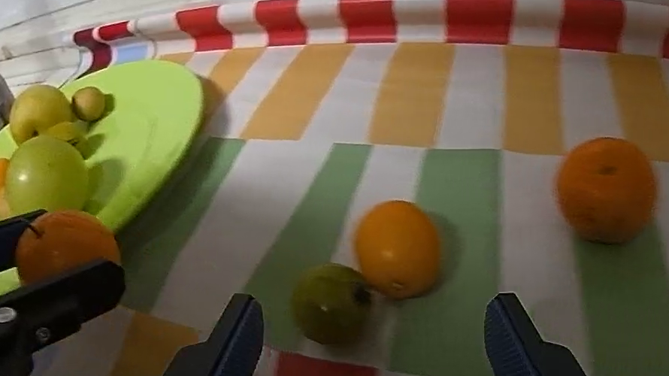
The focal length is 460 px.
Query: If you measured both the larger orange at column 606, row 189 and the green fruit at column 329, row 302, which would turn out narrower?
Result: The green fruit.
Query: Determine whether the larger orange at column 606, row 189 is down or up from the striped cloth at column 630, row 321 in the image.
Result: Up.
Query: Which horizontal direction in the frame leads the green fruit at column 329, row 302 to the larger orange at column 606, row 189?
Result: Right.
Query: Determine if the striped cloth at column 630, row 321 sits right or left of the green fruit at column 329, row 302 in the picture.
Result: Right.
